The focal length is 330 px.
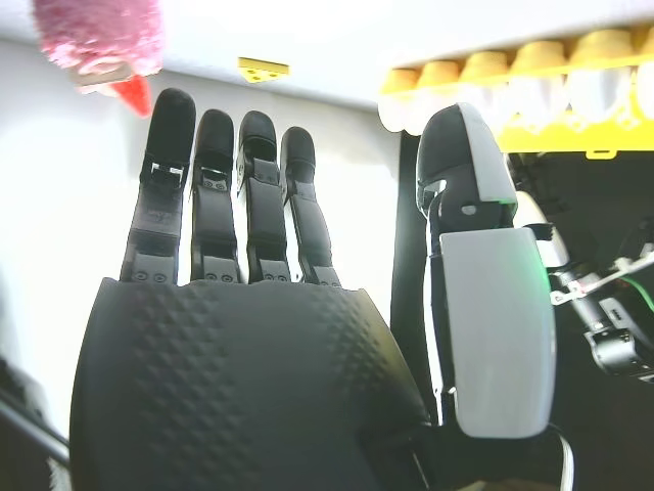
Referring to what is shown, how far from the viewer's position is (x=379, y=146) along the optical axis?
1.720 ft

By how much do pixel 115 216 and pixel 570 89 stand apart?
45.3 cm

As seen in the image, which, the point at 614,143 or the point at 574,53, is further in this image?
the point at 614,143

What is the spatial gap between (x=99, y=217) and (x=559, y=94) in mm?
459

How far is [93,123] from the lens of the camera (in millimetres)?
332

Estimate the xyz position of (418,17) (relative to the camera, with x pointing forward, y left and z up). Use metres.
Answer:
(0.224, -0.063, 0.168)

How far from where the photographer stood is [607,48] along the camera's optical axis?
0.695 feet

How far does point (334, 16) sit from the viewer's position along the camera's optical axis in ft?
0.75

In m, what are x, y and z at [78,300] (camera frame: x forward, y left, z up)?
(0.356, 0.285, -0.051)

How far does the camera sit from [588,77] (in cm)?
22.7

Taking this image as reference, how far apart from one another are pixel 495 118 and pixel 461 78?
0.05m

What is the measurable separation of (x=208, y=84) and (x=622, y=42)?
0.38 m

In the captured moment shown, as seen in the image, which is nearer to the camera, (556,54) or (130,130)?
(556,54)

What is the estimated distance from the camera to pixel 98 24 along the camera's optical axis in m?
0.18

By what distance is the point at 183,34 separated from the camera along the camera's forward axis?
0.857ft

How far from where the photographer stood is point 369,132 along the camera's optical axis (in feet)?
1.67

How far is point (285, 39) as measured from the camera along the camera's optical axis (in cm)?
26.6

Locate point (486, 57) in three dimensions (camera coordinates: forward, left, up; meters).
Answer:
(0.264, -0.131, 0.165)

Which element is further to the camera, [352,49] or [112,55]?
[352,49]

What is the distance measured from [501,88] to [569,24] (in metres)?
0.06

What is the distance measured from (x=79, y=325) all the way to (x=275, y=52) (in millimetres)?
366
